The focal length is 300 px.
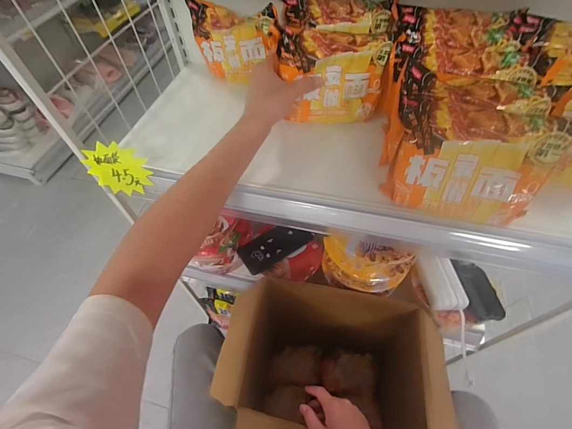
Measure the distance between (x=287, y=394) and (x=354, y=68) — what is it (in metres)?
0.764

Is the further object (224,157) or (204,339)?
(204,339)

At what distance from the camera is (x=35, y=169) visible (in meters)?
1.550

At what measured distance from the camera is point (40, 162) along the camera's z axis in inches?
61.53

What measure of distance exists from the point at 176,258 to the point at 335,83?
1.034 feet

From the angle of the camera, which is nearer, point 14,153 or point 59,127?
point 59,127

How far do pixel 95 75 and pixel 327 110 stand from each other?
191.5 centimetres

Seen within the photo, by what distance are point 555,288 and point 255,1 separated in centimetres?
66.2

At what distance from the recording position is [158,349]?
3.524ft

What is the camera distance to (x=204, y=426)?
545 millimetres

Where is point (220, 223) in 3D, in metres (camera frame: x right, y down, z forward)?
(-0.124, 0.017, 0.576)

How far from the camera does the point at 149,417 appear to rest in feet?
3.320

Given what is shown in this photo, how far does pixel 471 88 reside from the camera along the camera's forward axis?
34.4 centimetres

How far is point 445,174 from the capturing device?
0.341 meters

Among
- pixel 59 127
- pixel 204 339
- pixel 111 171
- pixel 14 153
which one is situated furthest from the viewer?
pixel 14 153

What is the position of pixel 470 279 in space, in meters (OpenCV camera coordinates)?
(0.380, 0.134, 0.628)

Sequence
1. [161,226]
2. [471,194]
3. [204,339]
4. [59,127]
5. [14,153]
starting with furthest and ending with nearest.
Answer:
[14,153] > [204,339] > [59,127] > [471,194] > [161,226]

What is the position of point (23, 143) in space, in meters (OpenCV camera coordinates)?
(-1.366, -0.369, 1.585)

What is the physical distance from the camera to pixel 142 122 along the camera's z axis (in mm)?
520

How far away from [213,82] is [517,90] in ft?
1.590

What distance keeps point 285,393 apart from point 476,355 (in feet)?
2.259

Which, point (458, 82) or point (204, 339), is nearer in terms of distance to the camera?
point (458, 82)

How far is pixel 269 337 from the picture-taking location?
859 mm
